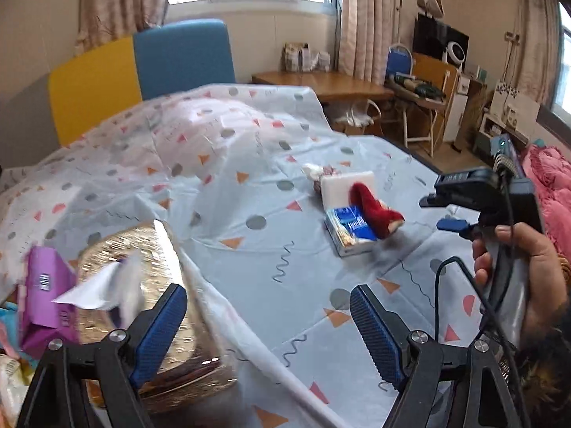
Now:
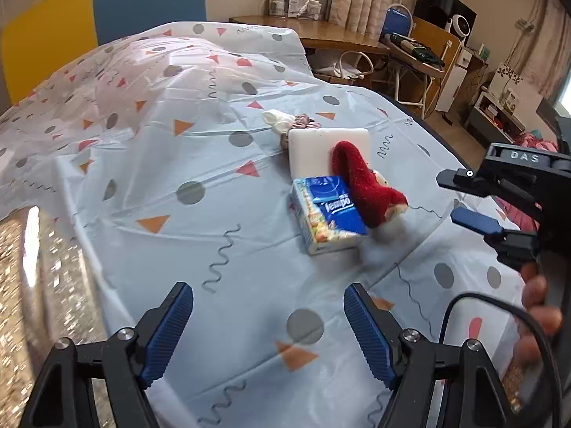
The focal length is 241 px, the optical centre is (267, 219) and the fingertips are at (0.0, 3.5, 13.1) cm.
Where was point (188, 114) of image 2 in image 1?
[245, 167]
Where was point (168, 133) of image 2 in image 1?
[234, 181]
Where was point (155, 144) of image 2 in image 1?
[225, 189]
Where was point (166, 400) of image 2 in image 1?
[261, 350]
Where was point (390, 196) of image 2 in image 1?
[391, 215]
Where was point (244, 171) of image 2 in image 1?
[291, 207]
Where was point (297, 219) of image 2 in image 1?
[330, 236]
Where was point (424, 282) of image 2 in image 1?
[422, 271]
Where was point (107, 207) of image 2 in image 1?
[194, 231]
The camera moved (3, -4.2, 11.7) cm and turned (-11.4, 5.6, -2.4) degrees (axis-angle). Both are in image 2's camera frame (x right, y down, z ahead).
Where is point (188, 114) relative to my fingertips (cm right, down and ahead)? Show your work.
Match in image 1: (245, 167)
Lens distortion: too large to triangulate
Depth by eye ≈ 29.1 cm
Right of the camera ≈ -10.6 cm
Down from the camera ≈ -14.3 cm
Offset = (right, down, depth) - fingertips = (-10.6, -14.3, 29.1) - (0.0, 3.5, 13.1) = (-10.6, -17.8, 16.0) cm
Between the fingers? no
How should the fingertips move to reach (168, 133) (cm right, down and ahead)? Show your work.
Match in image 1: (234, 181)
Lens distortion: too large to triangulate
Depth by eye ≈ 26.9 cm
Right of the camera ≈ -12.4 cm
Down from the camera ≈ -10.7 cm
Offset = (right, down, depth) - fingertips = (-12.4, -10.7, 26.9) - (0.0, 3.5, 13.1) = (-12.4, -14.2, 13.8) cm
Between the fingers? no
